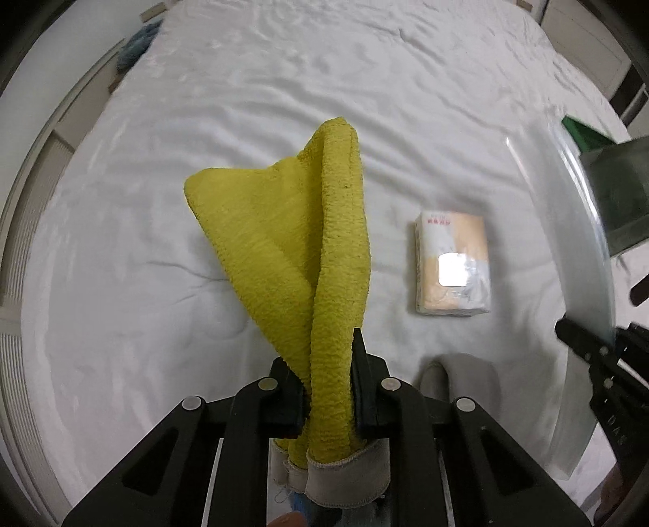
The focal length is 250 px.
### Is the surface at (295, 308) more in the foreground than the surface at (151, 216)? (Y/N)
Y

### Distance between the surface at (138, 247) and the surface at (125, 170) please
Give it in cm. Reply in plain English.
Straight line: 14.4 cm.

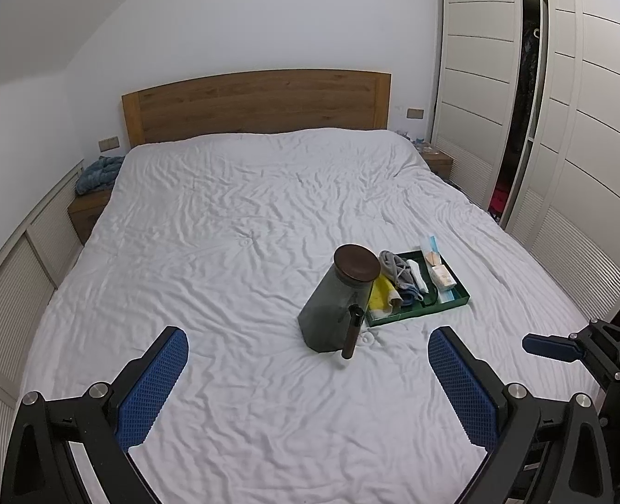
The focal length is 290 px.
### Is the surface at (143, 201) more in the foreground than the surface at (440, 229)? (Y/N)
N

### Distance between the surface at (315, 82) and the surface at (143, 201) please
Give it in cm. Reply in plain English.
Straight line: 126.0 cm.

